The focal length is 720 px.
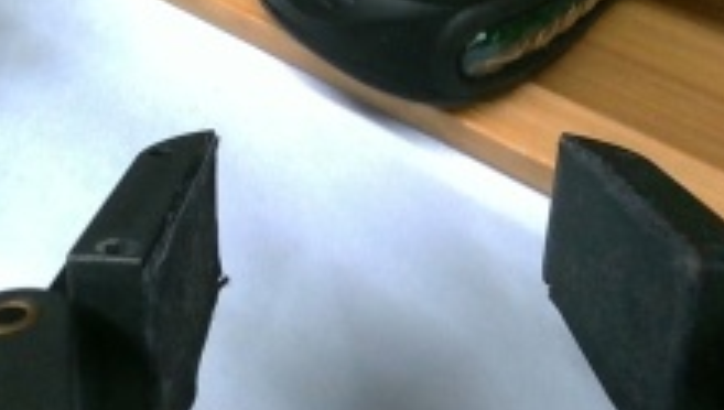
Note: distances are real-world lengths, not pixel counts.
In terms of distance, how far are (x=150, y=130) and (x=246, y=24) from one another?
3.8 cm

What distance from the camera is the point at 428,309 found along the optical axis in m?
0.15

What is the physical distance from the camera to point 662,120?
0.552 ft

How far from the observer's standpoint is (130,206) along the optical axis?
79 millimetres

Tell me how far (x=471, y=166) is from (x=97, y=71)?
0.324 feet

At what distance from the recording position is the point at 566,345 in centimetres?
14.5

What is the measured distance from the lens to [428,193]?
16.3 cm

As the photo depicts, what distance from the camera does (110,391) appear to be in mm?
73

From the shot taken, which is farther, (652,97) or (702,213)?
(652,97)

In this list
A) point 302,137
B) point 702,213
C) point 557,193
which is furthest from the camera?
point 302,137

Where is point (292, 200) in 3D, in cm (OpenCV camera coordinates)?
(-1.6, -0.1, 16.1)

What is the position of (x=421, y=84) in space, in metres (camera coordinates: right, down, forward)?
(0.012, -0.026, 0.151)

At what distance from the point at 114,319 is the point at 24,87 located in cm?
13.2

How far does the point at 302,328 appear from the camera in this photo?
0.478ft

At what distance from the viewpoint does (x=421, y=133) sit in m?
0.17

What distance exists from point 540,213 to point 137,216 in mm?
105

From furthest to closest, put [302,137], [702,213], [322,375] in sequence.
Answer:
[302,137]
[322,375]
[702,213]

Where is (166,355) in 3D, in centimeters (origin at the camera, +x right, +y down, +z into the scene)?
(-2.1, 1.6, 7.6)

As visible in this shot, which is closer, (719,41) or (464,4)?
(464,4)

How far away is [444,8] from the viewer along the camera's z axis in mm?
142

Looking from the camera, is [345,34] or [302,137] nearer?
[345,34]

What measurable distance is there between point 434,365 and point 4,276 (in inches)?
3.60
